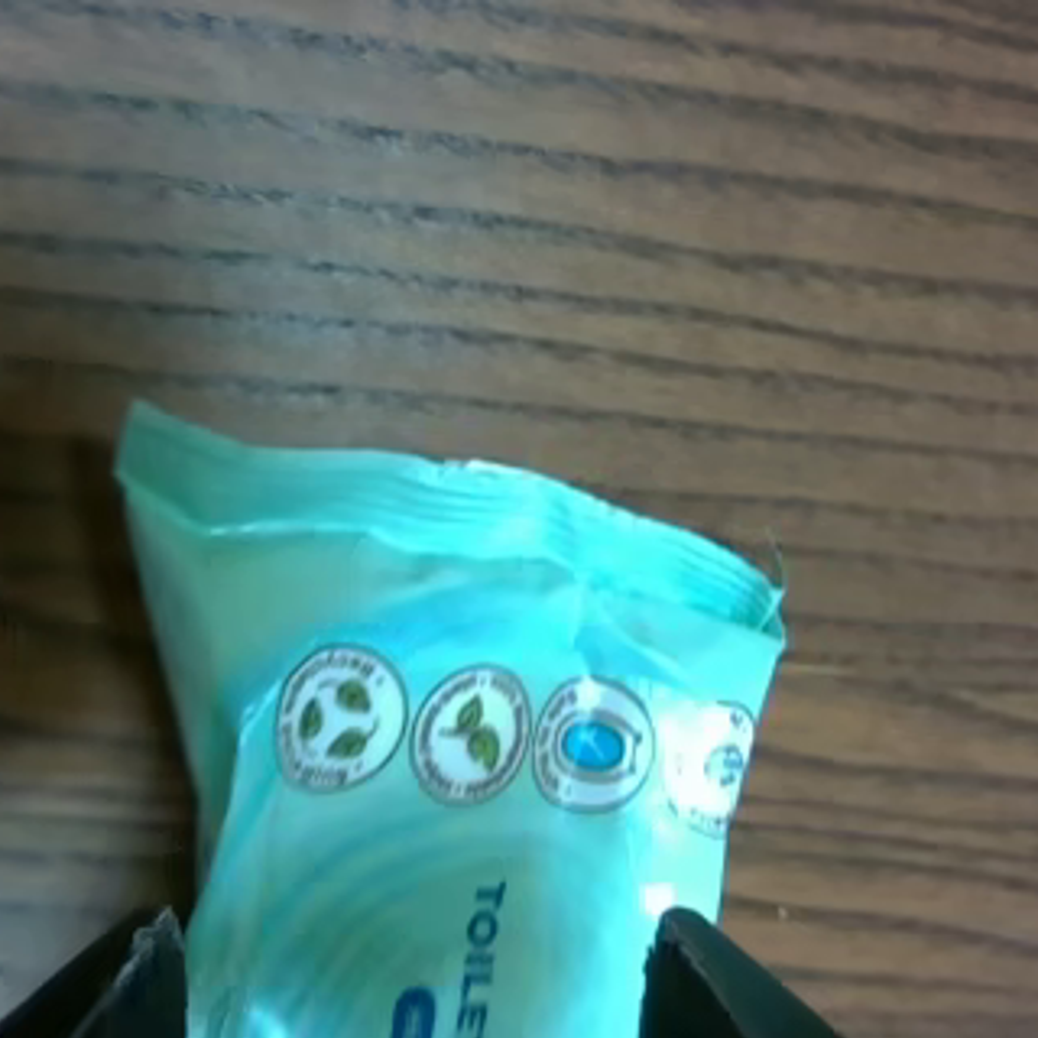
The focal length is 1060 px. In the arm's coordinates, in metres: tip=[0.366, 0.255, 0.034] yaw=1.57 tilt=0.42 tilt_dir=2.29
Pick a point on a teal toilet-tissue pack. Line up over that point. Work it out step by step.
Teal toilet-tissue pack: pixel (468, 848)
Going straight down, the gripper lands at: (373, 914)
Gap right in the image ≈ 0.010 m
Gap up in the image ≈ 0.006 m
Image right, in the arm's axes = (cos(yaw), sin(yaw)) = (cos(1.57), sin(1.57)) = (0.001, 1.000)
Image up, in the arm's axes = (-sin(yaw), cos(yaw)) = (-1.000, 0.001)
Move = gap right * image right + gap up * image up = 0.010 * (0.001, 1.000) + 0.006 * (-1.000, 0.001) = (-0.006, 0.010) m
New position = tip + move = (0.366, 0.255) + (-0.006, 0.010) = (0.360, 0.265) m
Distance to move = sqrt((-0.006)^2 + 0.010^2) = 0.012 m
Lined up already (within 0.02 m)? 0.012 < 0.02, so yes
